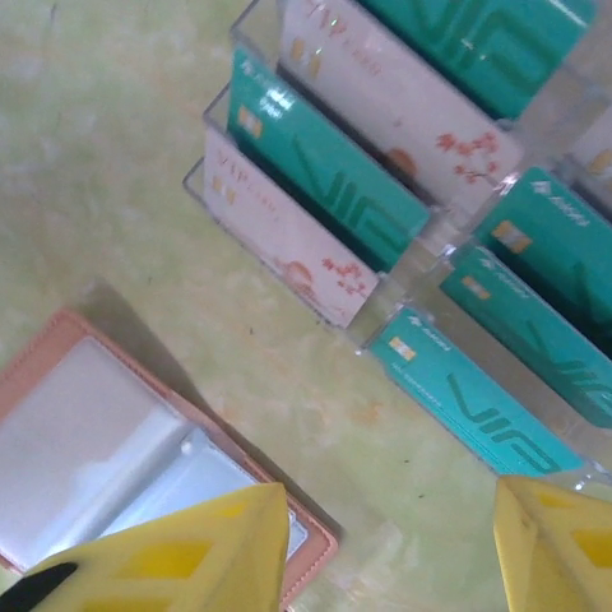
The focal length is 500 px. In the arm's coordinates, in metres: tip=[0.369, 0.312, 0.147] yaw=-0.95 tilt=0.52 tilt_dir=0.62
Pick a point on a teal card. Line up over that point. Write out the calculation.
Teal card: pixel (423, 362)
Where the gripper would land: (390, 414)
Gap right in the image ~ 0.013 m
Gap up in the image ~ 0.024 m
Image right, in the arm's axes = (cos(yaw), sin(yaw)) = (cos(-0.95), sin(-0.95)) = (0.582, -0.813)
Image up, in the arm's axes = (-sin(yaw), cos(yaw)) = (0.813, 0.582)
Move = gap right * image right + gap up * image up = 0.013 * (0.582, -0.813) + 0.024 * (0.813, 0.582) = (0.027, 0.003) m
New position = tip + move = (0.369, 0.312) + (0.027, 0.003) = (0.396, 0.315) m
Distance to move = sqrt(0.027**2 + 0.003**2) = 0.027 m
Already lined up (within 0.02 m)? 0.027 >= 0.02, so no
